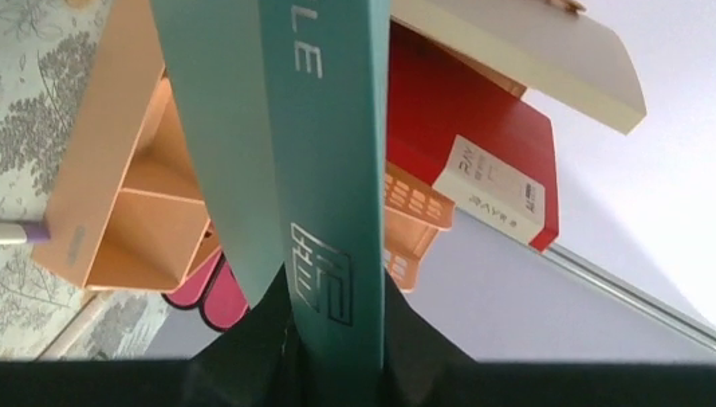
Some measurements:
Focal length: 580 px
Prompt: Does the camera see the spot at (44, 118) at a greater distance than the spot at (528, 313)?
A. Yes
B. No
Response: B

Prompt: How far does the spot at (272, 23) lie from the point of view of this shot?
A. 0.073 m
B. 0.155 m
Response: A

Prompt: The spot at (680, 117) nearer to the lens than the spot at (331, 333)?
A. No
B. Yes
Response: A

Prompt: Work out how much farther the spot at (419, 294) lies from the camera than the spot at (464, 18) does.
A. 0.694 m
B. 0.445 m
C. 1.082 m
D. 0.285 m
Response: A

Prompt: What is the direct line distance between the spot at (272, 23) and the spot at (680, 117)?
A. 1.035 m
B. 1.469 m
C. 2.084 m
D. 0.729 m
Response: D

Prompt: Give the 3D distance separating the spot at (331, 333) and the spot at (419, 294).
A. 0.670 m
B. 0.987 m
C. 1.454 m
D. 2.142 m
Response: B

